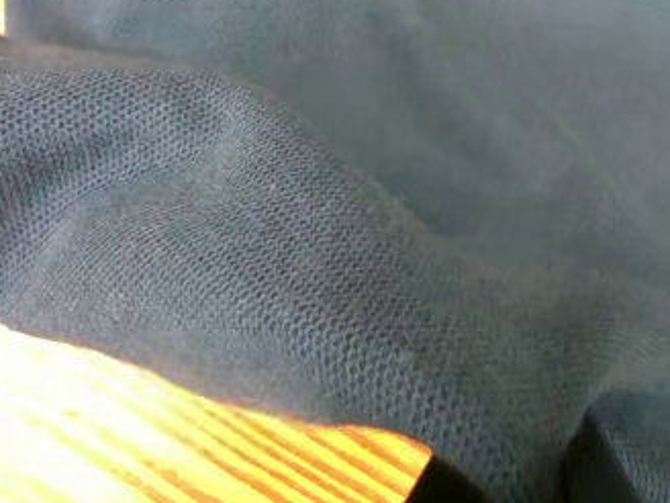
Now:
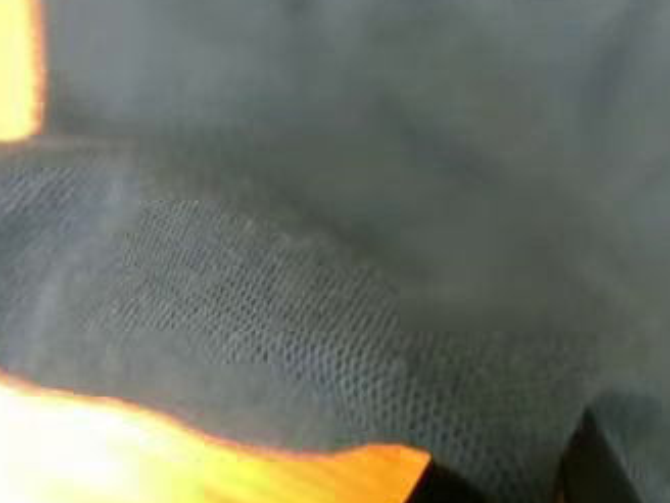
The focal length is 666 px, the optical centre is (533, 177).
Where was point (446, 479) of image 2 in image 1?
on the gripper
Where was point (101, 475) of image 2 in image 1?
[50, 453]
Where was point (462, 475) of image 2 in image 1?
on the gripper
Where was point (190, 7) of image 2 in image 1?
out of view
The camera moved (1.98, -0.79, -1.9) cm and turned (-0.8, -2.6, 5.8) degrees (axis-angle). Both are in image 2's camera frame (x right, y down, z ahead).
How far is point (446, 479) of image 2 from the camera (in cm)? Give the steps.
In image 1: it moves with the camera, so can't triangulate
Depth ≈ 6.5 cm
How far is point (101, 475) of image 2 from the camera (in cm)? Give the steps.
In image 1: (50, 453)
Lens distortion: too large to triangulate
Depth ≈ 21.8 cm
